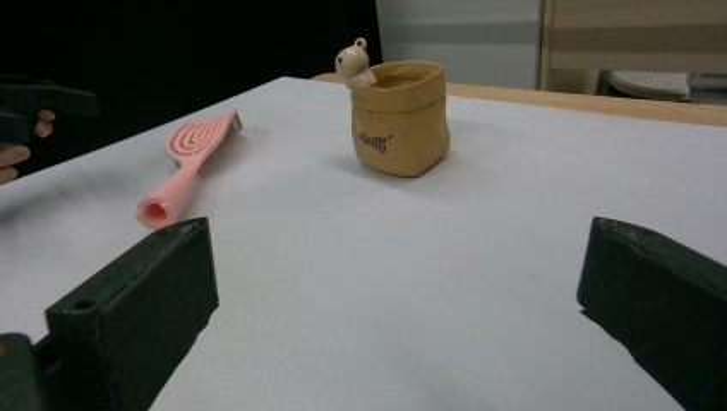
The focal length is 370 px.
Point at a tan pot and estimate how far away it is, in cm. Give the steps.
Pixel: (398, 115)
Edges: (351, 123), (445, 116)
Span in pixels = √((445 - 351)² + (123 - 116)²) = 94 px
Physical span ≈ 7.7 cm
Distance from the camera = focal length × physical span / span in pixels = 370 × 7.7 / 94 = 30.3 cm
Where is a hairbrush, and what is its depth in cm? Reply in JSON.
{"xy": [194, 158], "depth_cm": 37.2}
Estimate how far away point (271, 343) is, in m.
0.195
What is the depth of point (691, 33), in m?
1.067
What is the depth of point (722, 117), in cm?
33.1
